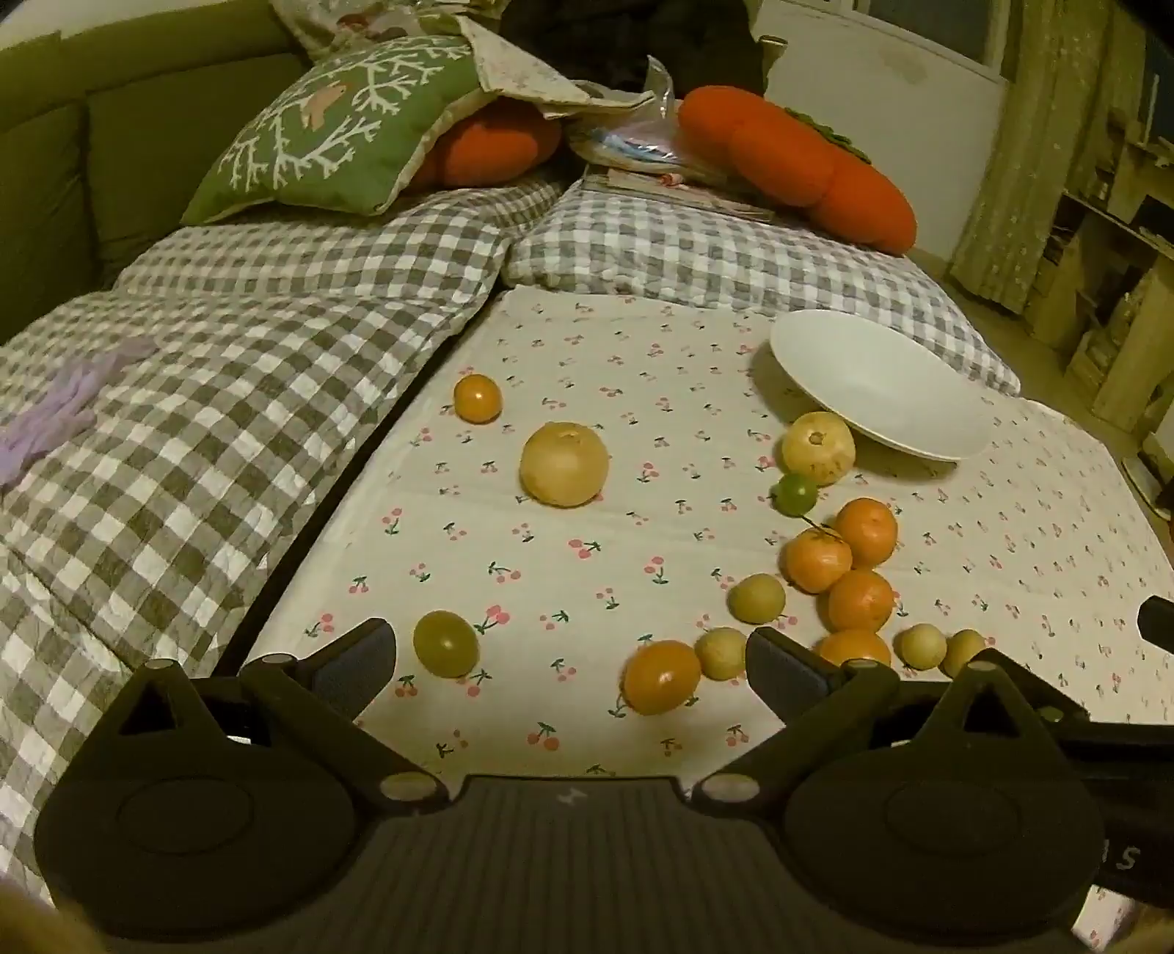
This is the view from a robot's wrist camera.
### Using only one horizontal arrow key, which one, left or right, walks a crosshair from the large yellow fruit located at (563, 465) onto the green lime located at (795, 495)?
right

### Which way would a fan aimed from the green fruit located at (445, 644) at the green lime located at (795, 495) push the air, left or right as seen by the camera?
right

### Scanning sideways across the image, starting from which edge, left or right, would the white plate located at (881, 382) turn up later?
left

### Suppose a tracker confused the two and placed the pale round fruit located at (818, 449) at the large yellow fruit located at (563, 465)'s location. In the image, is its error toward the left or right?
left

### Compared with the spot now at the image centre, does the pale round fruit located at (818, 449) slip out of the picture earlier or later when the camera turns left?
earlier

